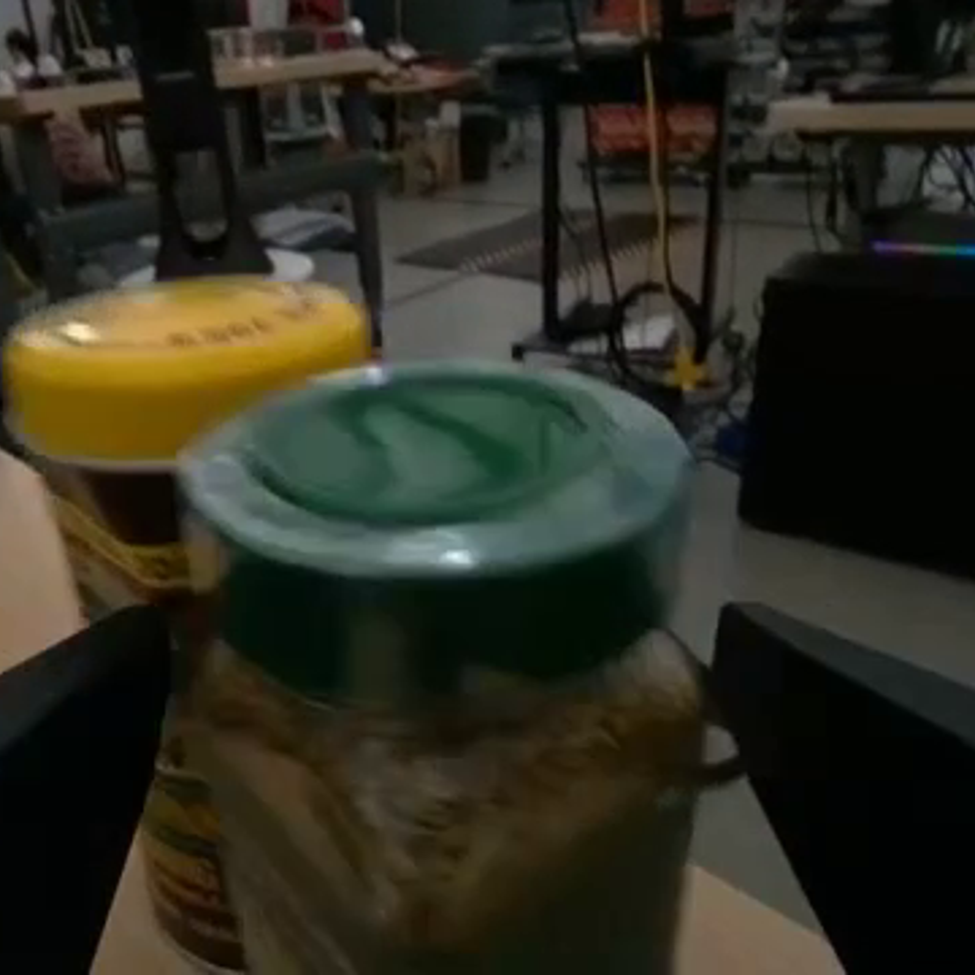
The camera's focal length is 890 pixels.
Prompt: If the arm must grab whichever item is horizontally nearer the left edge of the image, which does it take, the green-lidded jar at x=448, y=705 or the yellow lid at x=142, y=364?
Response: the yellow lid

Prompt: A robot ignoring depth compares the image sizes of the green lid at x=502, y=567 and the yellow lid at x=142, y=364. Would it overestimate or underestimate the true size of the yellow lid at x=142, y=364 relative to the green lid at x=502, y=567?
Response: underestimate

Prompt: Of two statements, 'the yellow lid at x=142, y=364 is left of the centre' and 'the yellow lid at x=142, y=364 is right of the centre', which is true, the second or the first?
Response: the first

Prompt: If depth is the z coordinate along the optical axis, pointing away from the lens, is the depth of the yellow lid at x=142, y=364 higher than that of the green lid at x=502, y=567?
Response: yes

